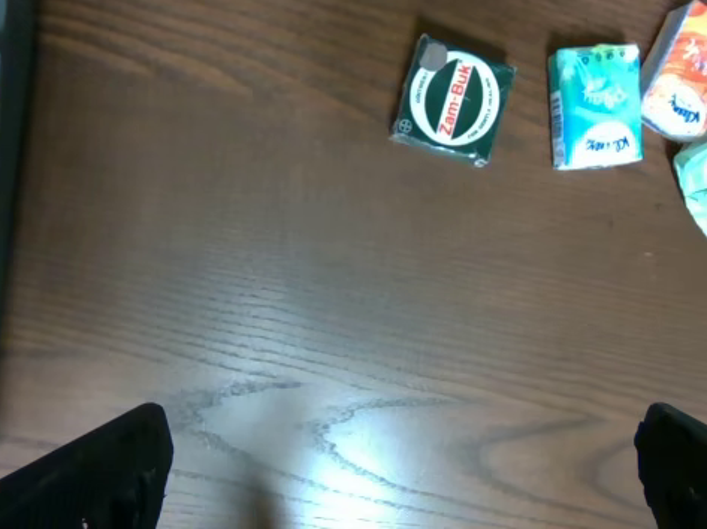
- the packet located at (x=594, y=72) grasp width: 5.3 cm
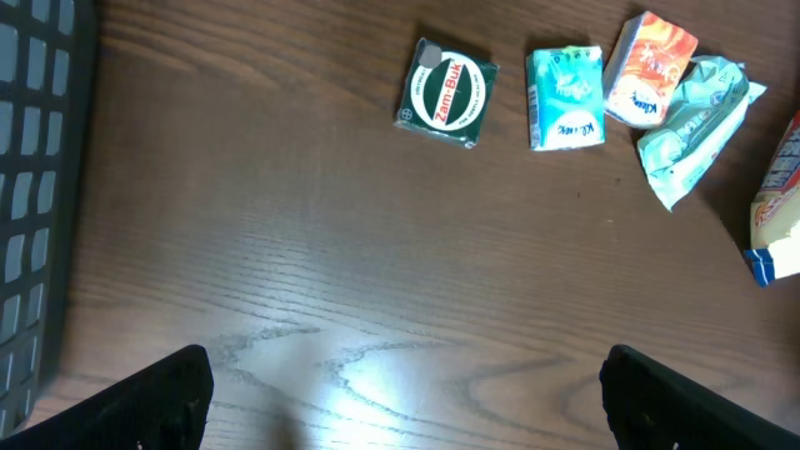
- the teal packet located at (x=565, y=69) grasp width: 5.4 cm
